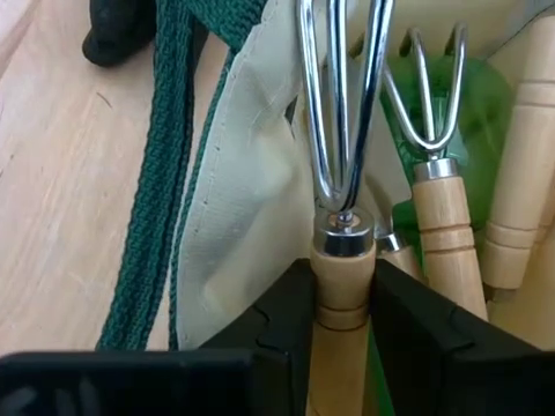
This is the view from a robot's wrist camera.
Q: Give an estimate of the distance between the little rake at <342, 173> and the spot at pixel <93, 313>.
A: 15.5 centimetres.
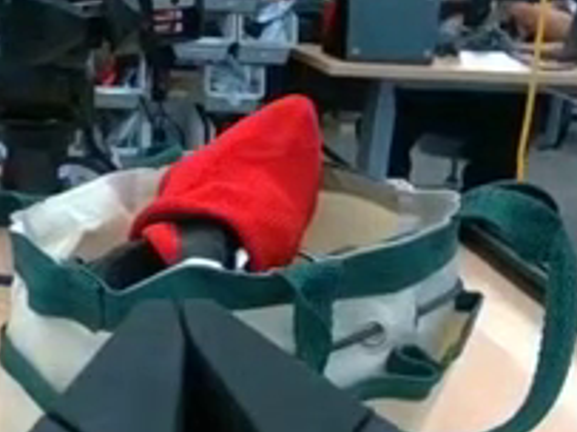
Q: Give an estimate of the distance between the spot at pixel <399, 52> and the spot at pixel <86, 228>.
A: 211.2 centimetres.
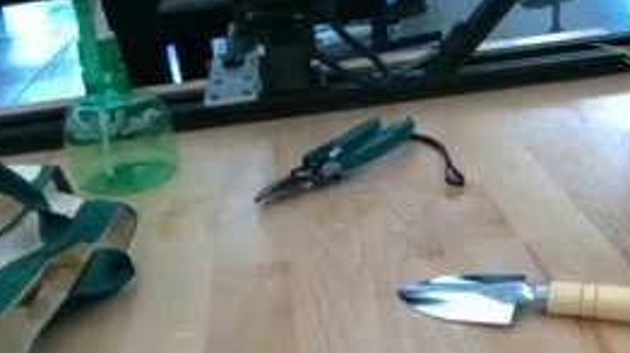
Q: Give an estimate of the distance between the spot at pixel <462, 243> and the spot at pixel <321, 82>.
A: 32.9 centimetres.
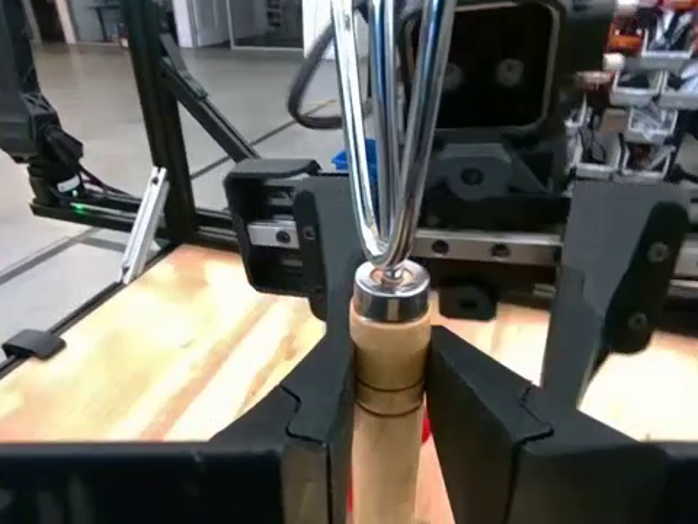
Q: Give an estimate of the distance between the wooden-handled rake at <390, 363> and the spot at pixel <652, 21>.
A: 204.7 centimetres.
